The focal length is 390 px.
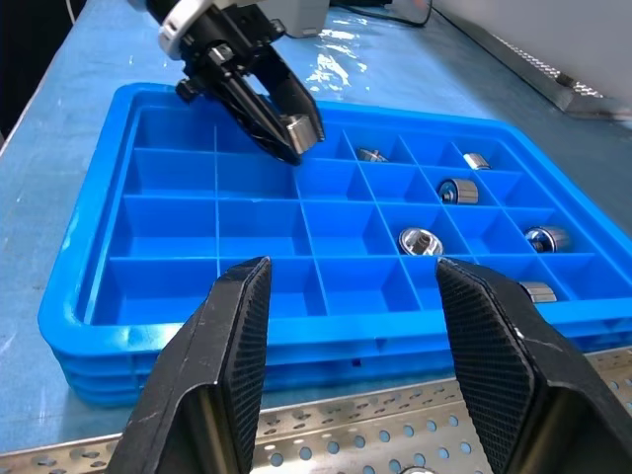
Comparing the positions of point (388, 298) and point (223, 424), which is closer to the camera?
point (223, 424)

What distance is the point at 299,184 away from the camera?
0.300 m

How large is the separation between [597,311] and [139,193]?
11.65 inches

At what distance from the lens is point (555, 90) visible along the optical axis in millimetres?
661

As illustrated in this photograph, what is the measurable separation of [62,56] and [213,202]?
14.59 inches

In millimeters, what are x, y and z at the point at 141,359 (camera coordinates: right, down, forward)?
(-69, 49, 155)

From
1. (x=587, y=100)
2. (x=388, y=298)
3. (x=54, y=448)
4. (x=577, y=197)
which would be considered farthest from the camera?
(x=587, y=100)

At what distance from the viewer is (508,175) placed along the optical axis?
0.338 metres

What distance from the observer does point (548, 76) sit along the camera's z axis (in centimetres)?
67.6

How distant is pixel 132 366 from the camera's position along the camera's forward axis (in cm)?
15.7

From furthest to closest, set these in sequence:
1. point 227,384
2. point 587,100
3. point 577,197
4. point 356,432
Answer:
point 587,100
point 577,197
point 356,432
point 227,384

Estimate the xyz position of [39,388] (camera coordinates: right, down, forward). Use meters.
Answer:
(-0.140, 0.077, 0.197)

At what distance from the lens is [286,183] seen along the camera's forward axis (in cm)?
30.1

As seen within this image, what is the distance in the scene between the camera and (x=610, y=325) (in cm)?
22.5

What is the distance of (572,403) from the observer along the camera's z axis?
2.32 inches

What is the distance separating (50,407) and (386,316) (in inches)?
6.85

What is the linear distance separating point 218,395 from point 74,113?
1.348 ft

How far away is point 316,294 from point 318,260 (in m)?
0.020

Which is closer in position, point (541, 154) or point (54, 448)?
point (54, 448)

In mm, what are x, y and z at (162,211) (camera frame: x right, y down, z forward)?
(-91, -17, 237)

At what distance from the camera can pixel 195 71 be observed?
0.251 metres

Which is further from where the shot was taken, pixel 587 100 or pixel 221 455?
pixel 587 100

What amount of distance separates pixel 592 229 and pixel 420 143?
0.503ft
